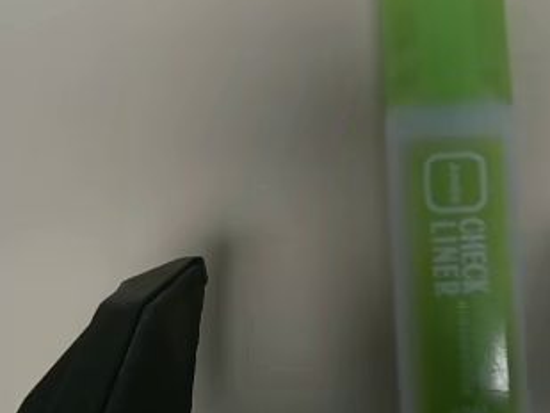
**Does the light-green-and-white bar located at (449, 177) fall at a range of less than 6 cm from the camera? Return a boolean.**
False

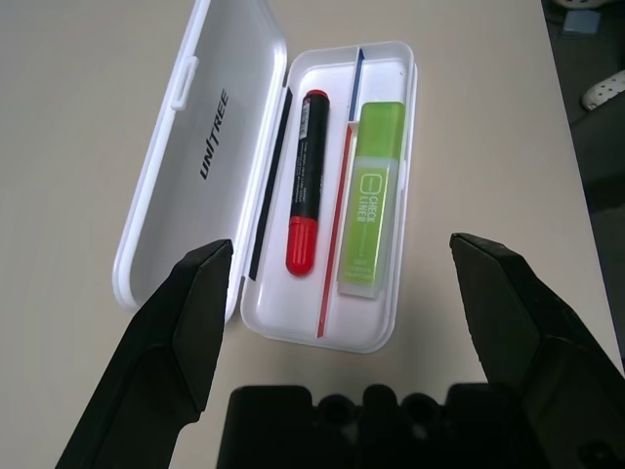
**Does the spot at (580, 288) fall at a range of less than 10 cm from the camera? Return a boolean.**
False

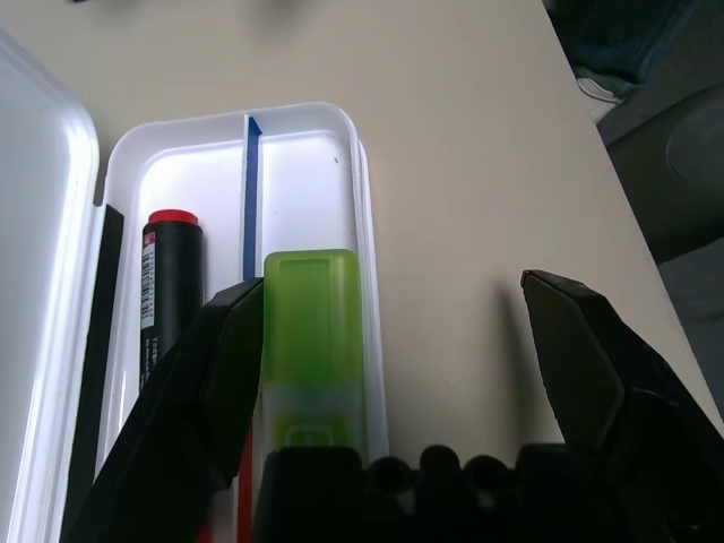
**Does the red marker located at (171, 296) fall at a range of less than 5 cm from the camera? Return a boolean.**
False

